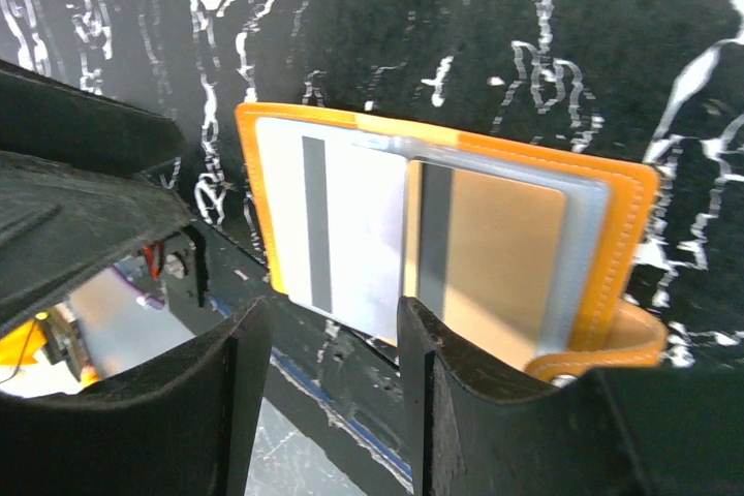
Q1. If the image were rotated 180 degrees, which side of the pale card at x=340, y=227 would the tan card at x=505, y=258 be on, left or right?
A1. left

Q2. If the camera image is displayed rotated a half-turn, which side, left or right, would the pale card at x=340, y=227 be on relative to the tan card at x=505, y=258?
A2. right

